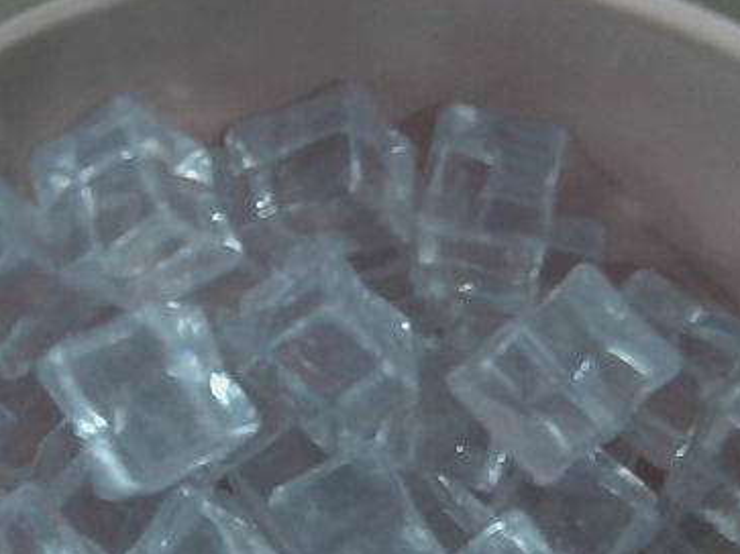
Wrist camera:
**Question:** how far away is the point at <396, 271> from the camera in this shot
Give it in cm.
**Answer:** 15.0 centimeters

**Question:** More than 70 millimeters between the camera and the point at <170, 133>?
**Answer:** yes

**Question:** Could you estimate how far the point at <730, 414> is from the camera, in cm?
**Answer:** 14.6 centimeters

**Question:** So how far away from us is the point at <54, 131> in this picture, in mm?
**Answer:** 135 millimeters

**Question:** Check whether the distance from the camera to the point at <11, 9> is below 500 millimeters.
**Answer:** yes

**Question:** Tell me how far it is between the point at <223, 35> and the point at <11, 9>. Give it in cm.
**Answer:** 11.7 centimeters

